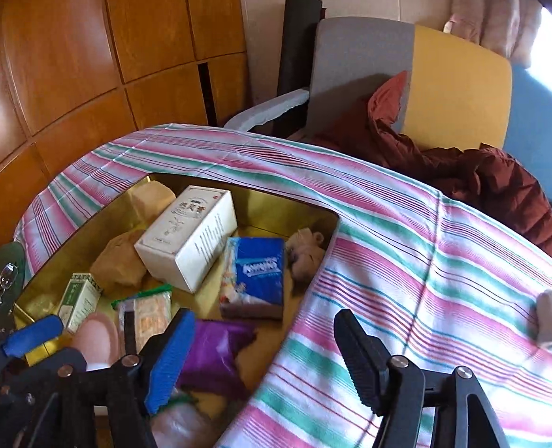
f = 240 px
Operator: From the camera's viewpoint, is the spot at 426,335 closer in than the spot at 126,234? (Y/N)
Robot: Y
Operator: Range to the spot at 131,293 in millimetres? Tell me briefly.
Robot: 213 mm from the camera.
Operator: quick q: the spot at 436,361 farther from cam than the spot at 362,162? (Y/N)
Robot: N
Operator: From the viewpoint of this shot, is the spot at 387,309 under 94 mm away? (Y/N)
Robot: N
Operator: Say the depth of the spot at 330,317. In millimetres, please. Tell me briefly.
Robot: 189 mm.
